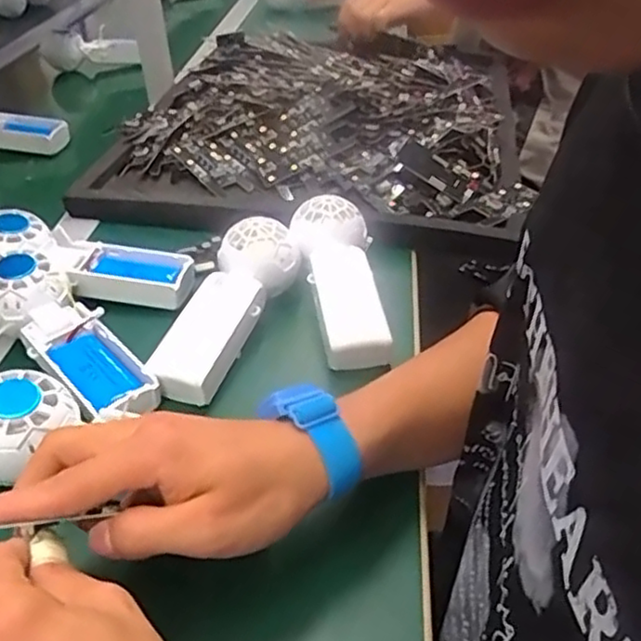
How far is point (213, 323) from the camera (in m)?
0.476
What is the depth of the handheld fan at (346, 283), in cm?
51.5
